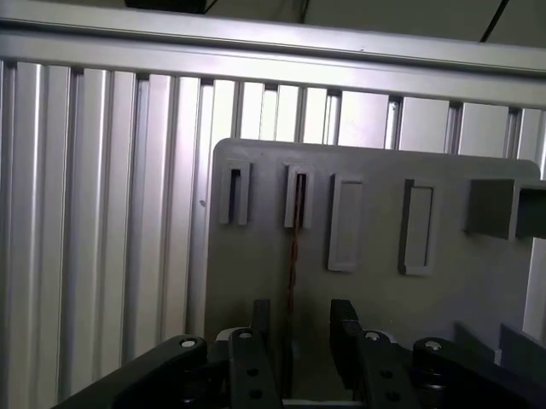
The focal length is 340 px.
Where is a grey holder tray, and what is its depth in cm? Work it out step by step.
Pixel: (389, 243)
Edge pixels: (208, 264), (526, 285)
Span in pixels = √((526 − 208)² + (285 − 264)²) = 319 px
True span ≈ 20.6 cm
Distance from the camera = focal length × true span / span in pixels = 340 × 20.6 / 319 = 22.0 cm
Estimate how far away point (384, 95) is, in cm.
21.1
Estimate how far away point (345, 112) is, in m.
0.21
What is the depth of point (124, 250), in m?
0.21
